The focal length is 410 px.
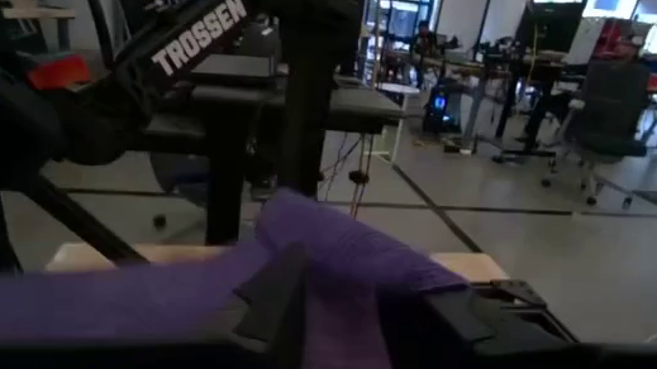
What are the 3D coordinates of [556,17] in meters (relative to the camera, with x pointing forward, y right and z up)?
(3.630, 1.944, 1.438)

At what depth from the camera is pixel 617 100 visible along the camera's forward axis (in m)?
3.37

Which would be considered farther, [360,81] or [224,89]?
[360,81]

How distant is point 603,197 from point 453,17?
2626mm

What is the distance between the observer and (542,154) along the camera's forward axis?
4.14m

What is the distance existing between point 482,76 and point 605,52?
1.12m

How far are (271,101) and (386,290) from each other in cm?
77.1

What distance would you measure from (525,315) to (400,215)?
218.5 cm

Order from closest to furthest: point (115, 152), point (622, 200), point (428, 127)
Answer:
point (115, 152) < point (622, 200) < point (428, 127)

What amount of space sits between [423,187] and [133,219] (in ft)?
6.97

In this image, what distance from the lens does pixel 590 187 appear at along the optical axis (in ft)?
11.88

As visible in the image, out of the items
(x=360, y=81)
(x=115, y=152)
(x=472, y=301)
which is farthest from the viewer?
(x=360, y=81)

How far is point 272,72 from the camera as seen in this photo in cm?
90.9

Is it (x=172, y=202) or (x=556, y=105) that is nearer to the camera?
(x=172, y=202)

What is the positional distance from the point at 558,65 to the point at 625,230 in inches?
60.49

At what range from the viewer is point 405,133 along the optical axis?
473.5 centimetres

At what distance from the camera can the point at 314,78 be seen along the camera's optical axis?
0.42 m

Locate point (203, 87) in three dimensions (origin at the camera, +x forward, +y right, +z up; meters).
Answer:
(0.836, -0.261, 0.201)

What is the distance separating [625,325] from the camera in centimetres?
200.6

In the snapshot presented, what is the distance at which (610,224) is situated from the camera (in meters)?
3.07

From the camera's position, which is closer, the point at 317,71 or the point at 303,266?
the point at 303,266

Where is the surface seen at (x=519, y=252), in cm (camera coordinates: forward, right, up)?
(251.6, 113.7, -40.5)

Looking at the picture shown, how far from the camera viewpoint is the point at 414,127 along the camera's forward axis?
491.8cm
